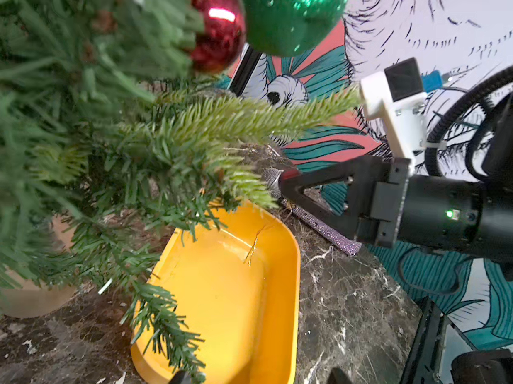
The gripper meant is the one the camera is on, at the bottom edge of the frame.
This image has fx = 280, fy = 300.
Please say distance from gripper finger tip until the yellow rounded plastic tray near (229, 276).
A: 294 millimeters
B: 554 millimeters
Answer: A
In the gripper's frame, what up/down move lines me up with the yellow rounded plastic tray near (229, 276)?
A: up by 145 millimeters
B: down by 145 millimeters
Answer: B
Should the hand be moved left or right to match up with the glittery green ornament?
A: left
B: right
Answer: B
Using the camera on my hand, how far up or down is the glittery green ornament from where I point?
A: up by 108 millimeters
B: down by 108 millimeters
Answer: A
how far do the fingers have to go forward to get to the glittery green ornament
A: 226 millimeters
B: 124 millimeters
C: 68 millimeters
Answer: C
